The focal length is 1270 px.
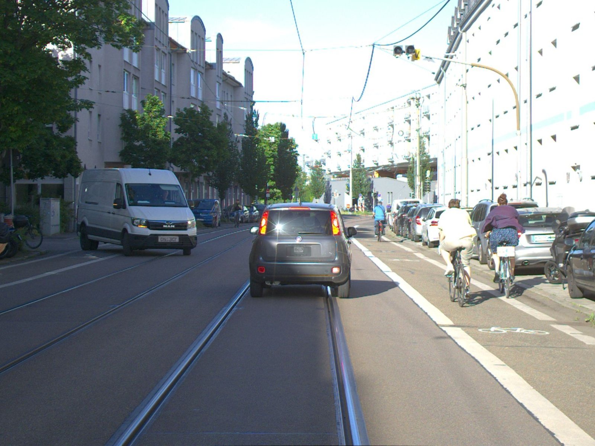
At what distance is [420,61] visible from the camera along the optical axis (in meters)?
36.4

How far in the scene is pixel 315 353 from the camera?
12911 millimetres

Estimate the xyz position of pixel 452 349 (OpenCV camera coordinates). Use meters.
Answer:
(1.67, 1.35, 13.72)

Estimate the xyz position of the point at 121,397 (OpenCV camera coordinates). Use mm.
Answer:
(-1368, 1343, 9918)

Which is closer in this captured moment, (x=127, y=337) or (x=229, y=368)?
(x=229, y=368)

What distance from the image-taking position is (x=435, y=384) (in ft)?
35.7

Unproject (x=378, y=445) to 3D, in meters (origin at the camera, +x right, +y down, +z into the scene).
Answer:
(0.52, 1.41, 8.14)

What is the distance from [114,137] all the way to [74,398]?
61.9 m

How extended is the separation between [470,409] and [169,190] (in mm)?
29344

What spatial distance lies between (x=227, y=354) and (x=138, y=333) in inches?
88.1

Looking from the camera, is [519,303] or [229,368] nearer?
[229,368]

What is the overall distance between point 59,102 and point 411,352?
982 inches

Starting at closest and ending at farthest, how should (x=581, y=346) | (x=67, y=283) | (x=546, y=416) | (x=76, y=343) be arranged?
(x=546, y=416) < (x=76, y=343) < (x=581, y=346) < (x=67, y=283)

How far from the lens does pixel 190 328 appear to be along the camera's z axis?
15.3 metres

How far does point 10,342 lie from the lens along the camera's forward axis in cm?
1377

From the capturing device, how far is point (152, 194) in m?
38.2

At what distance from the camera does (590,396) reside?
10562mm

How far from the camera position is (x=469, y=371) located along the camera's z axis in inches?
464

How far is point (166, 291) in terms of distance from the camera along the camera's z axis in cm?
2152

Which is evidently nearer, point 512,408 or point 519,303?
point 512,408

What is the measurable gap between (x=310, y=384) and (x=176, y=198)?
27587 millimetres

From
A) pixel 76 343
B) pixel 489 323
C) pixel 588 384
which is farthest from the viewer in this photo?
pixel 489 323

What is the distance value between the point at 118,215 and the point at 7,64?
228 inches
